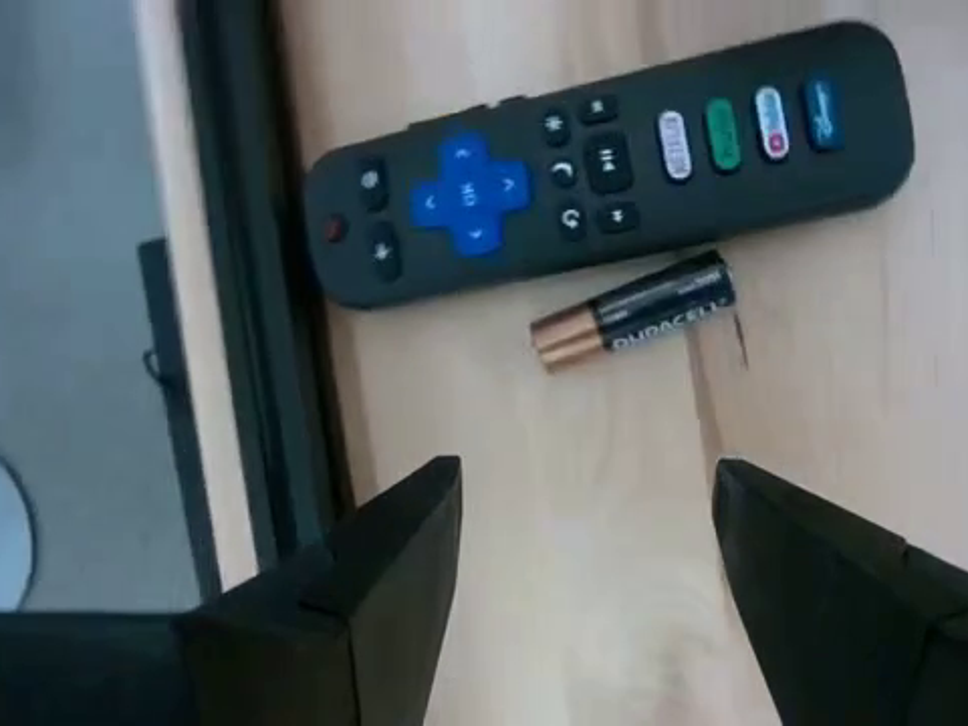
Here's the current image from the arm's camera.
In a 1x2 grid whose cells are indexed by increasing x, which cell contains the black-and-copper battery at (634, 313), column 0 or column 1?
column 1

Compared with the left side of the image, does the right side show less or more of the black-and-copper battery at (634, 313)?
more

